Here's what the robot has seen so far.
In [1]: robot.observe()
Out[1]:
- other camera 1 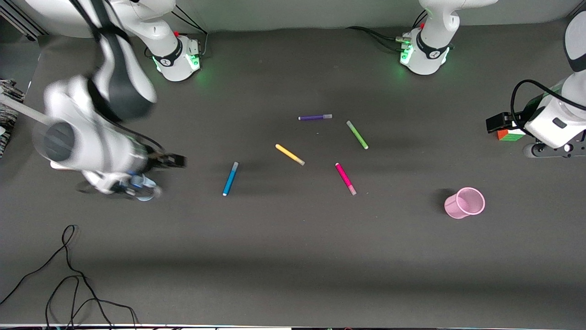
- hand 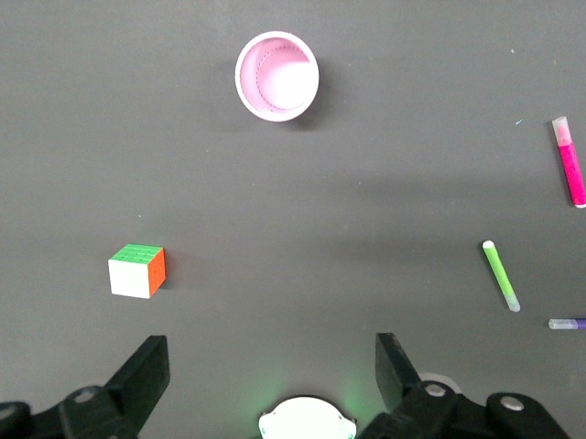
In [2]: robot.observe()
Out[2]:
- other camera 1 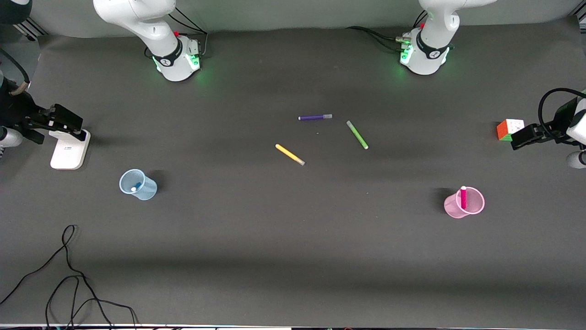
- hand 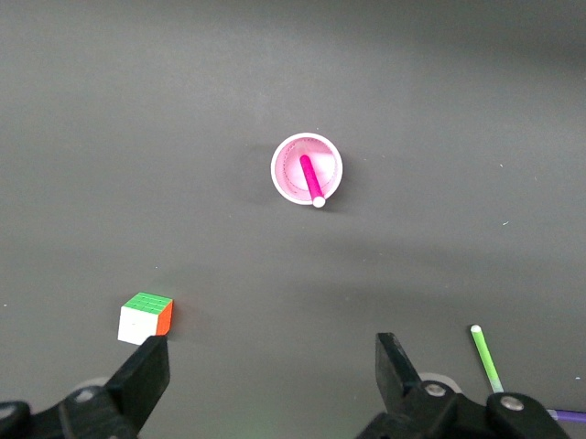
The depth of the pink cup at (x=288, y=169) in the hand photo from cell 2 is 536 mm.
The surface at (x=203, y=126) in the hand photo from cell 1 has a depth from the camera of 498 mm.
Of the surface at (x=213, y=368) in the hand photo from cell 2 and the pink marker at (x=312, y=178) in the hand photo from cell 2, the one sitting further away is the surface at (x=213, y=368) in the hand photo from cell 2.
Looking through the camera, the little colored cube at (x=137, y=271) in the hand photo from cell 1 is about 537 mm away.
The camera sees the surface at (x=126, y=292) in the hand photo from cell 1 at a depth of 553 mm.
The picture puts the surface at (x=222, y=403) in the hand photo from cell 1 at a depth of 692 mm.
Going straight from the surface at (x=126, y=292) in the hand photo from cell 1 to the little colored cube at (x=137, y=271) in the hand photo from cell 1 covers 46 mm.
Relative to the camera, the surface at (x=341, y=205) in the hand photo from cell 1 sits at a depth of 523 mm.
